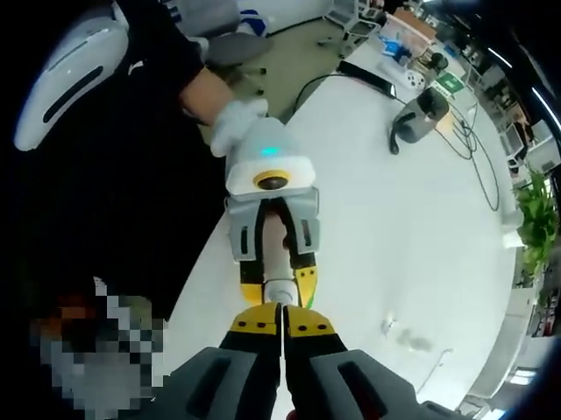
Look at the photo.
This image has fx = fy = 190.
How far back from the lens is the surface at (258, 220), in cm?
18
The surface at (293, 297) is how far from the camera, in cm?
15
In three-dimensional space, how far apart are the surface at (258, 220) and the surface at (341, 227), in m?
0.14
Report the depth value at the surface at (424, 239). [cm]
28
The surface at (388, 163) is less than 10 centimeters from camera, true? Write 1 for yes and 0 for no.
0
